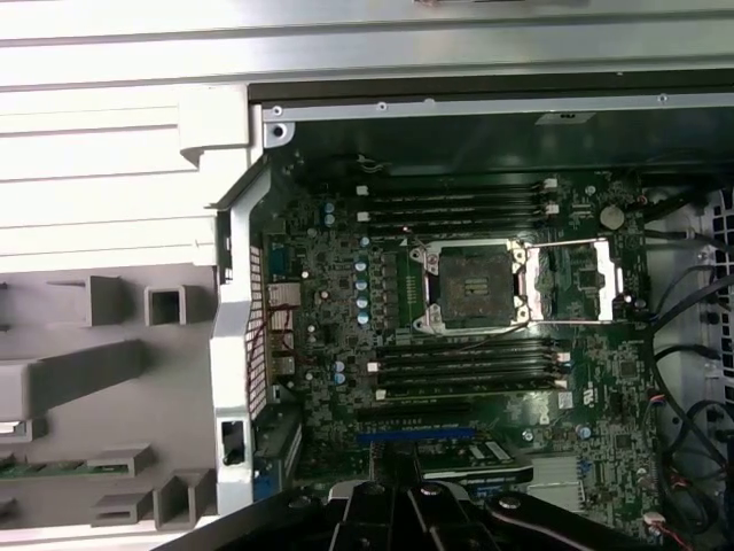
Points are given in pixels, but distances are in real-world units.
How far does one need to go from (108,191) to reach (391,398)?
292 millimetres

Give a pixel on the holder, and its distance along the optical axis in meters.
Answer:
(103, 380), 0.319 meters

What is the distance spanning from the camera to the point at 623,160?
13.56 inches

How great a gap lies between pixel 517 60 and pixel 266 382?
335mm

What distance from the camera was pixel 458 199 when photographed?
14.37 inches

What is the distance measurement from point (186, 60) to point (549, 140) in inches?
11.92

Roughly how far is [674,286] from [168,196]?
0.436 meters

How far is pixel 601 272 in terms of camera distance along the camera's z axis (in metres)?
0.323

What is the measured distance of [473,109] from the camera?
0.217 m

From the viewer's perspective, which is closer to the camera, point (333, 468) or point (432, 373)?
point (333, 468)

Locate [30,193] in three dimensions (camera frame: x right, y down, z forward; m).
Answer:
(-0.282, -0.074, 0.378)

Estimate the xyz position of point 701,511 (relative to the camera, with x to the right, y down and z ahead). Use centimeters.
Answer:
(26.6, 18.2, 35.6)

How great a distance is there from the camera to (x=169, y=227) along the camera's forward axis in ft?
1.246

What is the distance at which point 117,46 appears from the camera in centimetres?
38.2

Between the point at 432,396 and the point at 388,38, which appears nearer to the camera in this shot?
the point at 432,396

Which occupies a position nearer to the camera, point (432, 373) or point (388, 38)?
point (432, 373)

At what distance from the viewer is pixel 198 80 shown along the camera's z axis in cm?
38.3

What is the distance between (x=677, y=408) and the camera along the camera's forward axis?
0.352 meters
